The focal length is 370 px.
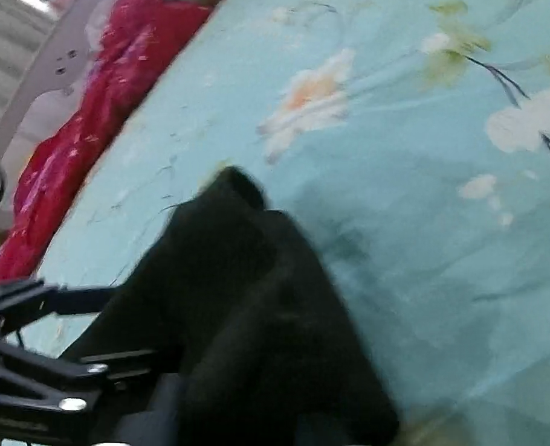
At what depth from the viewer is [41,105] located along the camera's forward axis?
1.45 meters

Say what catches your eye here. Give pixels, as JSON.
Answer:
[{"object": "pants", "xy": [236, 301]}, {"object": "red blanket", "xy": [91, 90]}]

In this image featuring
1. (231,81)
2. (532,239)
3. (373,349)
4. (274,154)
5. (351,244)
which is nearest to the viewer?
(532,239)

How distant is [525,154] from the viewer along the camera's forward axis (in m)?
0.12

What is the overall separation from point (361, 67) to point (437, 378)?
0.643ft

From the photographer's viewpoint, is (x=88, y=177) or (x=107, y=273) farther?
(x=88, y=177)

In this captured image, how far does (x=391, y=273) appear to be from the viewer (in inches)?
5.69

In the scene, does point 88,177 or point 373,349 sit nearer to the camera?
point 373,349

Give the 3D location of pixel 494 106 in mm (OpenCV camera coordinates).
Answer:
(98, -55, 139)

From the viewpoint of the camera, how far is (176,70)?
2.366ft

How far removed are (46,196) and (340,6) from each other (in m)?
1.02

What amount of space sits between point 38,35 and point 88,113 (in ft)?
4.72

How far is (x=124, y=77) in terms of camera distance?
0.84 meters

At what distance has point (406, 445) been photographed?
105 mm

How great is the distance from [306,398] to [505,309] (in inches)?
2.92

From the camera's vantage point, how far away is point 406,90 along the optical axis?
186mm

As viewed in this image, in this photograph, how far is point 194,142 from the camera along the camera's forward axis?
0.40 m

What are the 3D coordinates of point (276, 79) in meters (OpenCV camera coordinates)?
(0.004, -0.132, 0.322)
